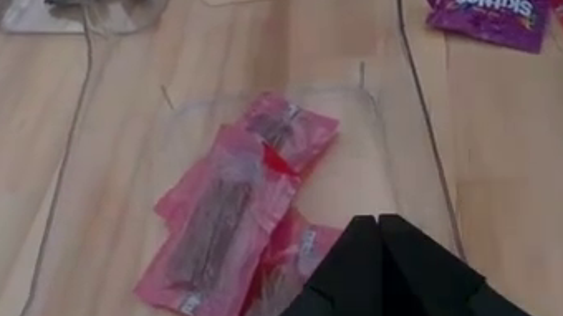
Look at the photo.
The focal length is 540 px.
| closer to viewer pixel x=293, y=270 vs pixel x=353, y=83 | pixel x=293, y=270 |
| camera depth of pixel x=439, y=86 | 14.1 inches |
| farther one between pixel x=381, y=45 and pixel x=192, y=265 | pixel x=381, y=45 |
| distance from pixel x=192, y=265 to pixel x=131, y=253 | 1.5 inches |
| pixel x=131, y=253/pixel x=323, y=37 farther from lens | pixel x=323, y=37 |
